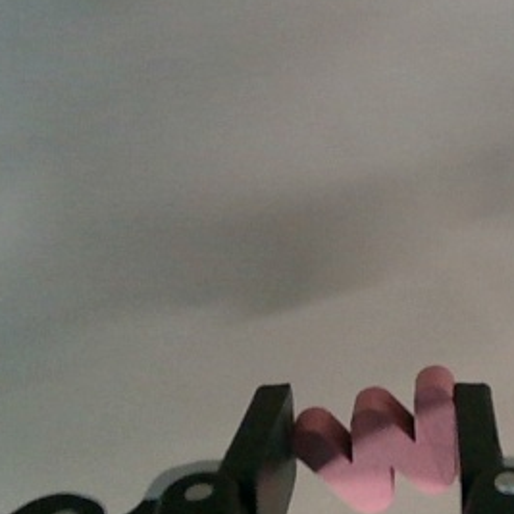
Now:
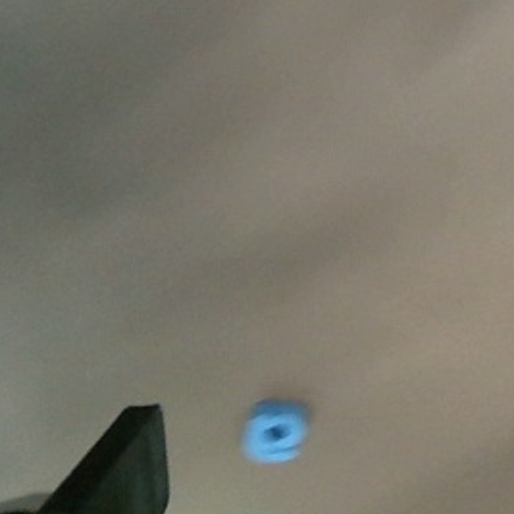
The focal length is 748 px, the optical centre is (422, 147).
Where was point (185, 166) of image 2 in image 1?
out of view
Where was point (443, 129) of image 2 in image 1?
[138, 456]
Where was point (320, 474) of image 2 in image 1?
out of view
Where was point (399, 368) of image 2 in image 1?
out of view
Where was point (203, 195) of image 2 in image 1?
out of view
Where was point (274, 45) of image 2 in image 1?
out of view
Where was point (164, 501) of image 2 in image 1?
on the gripper
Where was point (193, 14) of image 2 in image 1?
out of view
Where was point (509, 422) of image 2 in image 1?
out of view
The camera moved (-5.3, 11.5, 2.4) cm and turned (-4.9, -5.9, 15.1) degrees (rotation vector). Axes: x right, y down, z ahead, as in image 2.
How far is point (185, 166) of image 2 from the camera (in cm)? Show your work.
In image 1: out of view, so can't triangulate
Depth by eye: about 25.9 cm
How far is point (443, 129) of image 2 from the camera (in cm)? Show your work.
In image 1: (138, 456)
Lens distortion: small
Corrected for the turn = (138, 456) rotated by (4.9, 5.9, -15.1) degrees = (306, 426)
Shift in y = 426 - 129 = 297 px
Pixels from centre = 426 - 147 = 279 px
Depth = (focal length * move down - pixels from centre * move ahead) / shift = (748 * 11.5 - 279 * 2.4) / 297 = (8602 - 669.6) / 297 = 7932.4 / 297 = 26.7 cm
